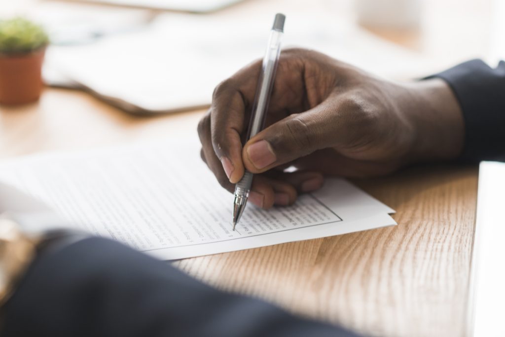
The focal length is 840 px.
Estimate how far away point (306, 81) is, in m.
0.568
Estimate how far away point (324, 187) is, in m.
0.548
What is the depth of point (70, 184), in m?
0.546
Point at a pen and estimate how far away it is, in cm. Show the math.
Location: (259, 110)
Edge pixels: (233, 229), (280, 15)
Size in pixels = √((280 - 233)² + (229 - 15)²) = 219 px
Real size ≈ 14.0 cm
Depth = focal length · real size / size in pixels = 840 · 14.0 / 219 = 53.7 cm
